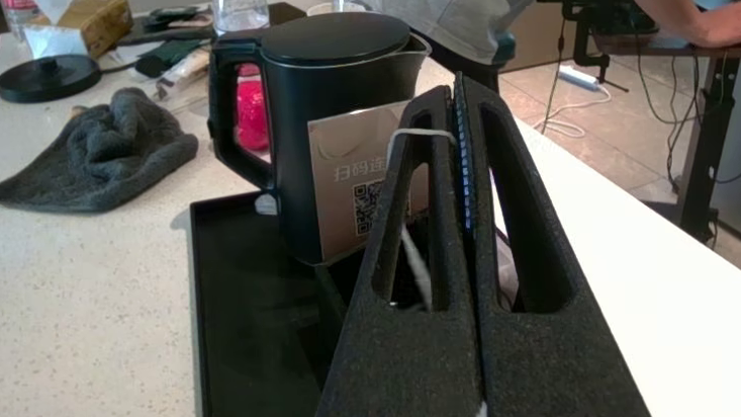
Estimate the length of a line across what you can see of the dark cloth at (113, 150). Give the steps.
Real size ≈ 20.5 cm
Endpoints: (27, 209), (170, 113)
Apparent size = √((170 − 27)² + (209 − 113)²) = 172 px
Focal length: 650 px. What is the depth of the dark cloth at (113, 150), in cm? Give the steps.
Distance = focal length × real size / apparent size = 650 × 20.5 / 172 = 77.5 cm
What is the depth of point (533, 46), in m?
2.739
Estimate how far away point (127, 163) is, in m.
0.700
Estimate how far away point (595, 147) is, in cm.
226.6
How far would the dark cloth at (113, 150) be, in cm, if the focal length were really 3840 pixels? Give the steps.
Distance = focal length × real size / apparent size = 3840 × 20.5 / 172 = 457.7 cm
